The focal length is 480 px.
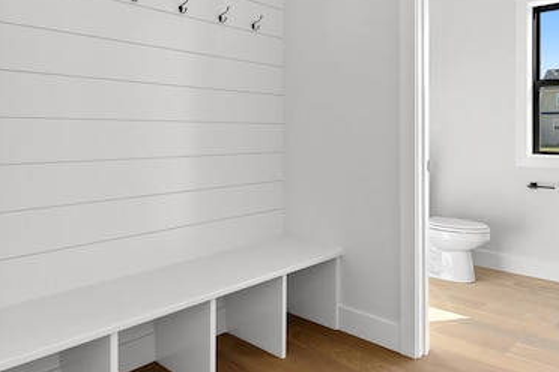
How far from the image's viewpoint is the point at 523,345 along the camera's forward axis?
8.15 ft

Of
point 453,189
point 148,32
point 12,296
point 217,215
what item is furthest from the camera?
point 453,189

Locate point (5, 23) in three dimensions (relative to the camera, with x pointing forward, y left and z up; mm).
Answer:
(1645, 993, 590)

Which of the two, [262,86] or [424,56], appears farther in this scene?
[262,86]

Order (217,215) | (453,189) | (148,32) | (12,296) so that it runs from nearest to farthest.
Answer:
(12,296), (148,32), (217,215), (453,189)

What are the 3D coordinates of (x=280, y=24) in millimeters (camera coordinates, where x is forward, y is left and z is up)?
(2769, -3, 964)

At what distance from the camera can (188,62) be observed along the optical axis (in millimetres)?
2285

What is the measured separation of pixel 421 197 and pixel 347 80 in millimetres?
708

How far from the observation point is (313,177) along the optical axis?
2722 millimetres

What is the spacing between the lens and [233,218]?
261cm

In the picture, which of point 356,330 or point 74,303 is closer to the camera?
point 74,303

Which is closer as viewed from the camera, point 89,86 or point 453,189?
point 89,86

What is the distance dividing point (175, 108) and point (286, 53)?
2.84ft

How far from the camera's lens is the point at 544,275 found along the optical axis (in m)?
3.53

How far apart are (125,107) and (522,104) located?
289 cm

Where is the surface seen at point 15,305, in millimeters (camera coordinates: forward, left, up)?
(1766, 970, -434)

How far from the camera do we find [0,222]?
5.60ft

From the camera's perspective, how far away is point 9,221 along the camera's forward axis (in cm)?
173

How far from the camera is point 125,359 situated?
2188 millimetres

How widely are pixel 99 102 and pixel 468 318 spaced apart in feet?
7.48

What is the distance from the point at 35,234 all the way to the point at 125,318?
0.49m

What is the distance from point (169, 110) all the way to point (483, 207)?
2666mm

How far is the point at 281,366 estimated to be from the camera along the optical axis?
226 centimetres
